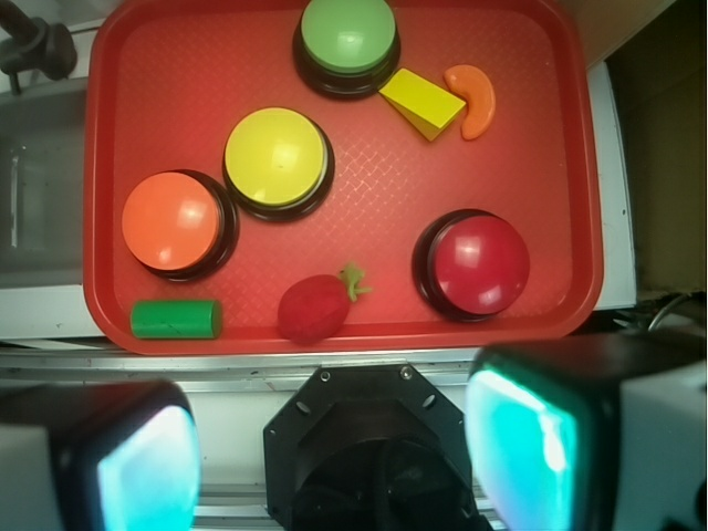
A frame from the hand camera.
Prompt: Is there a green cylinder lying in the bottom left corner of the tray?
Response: Yes, there is.

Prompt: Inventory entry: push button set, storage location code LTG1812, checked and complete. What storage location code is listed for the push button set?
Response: The storage location code listed is LTG1812.

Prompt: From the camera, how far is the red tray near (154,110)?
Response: Around 29.3 cm.

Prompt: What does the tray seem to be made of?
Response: Textured plastic

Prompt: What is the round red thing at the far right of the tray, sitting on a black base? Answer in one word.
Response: Button

